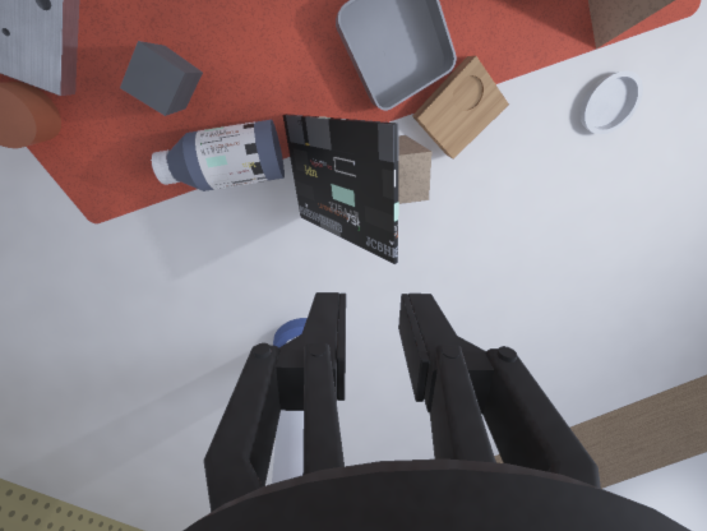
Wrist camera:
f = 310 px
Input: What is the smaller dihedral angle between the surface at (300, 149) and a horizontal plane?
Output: 57°
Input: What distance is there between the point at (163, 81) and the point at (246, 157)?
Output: 80 mm
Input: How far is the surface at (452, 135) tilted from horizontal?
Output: 0°
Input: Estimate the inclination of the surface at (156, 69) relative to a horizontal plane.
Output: 0°
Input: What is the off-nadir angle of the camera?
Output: 35°
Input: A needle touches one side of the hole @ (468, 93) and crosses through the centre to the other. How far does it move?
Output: 31 mm
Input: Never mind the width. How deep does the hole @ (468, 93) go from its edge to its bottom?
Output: 3 mm
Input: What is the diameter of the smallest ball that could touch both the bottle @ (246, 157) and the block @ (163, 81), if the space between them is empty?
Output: 18 mm
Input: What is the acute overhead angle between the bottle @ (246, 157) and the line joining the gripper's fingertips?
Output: 7°
